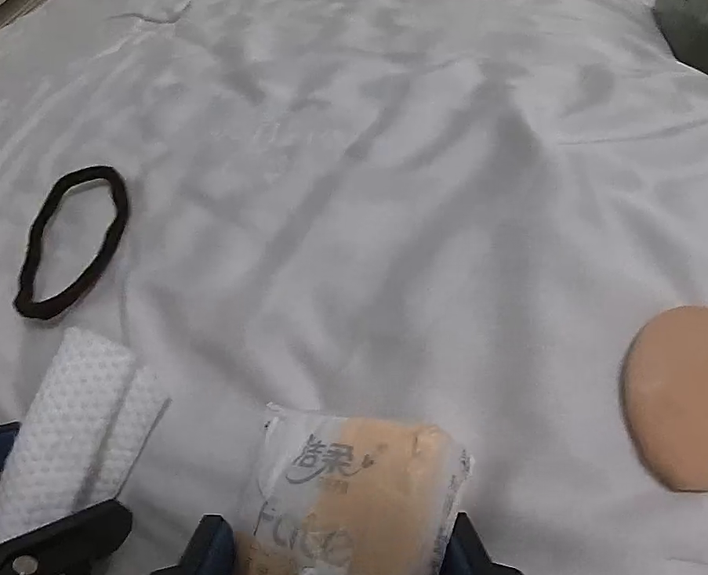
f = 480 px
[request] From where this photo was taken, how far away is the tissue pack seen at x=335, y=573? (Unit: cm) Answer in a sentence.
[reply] That's 8 centimetres.
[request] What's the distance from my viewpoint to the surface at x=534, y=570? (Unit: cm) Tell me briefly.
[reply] Somewhere near 8 centimetres.
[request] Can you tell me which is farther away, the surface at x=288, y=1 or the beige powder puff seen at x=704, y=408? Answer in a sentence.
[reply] The farther one is the surface at x=288, y=1.
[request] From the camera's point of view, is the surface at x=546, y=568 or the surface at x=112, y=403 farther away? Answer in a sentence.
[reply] The farther one is the surface at x=112, y=403.
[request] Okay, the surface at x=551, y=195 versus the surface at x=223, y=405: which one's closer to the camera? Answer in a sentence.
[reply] Pretty sure it's the surface at x=223, y=405.
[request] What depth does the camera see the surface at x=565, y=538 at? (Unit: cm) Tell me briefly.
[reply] About 8 centimetres from the camera.
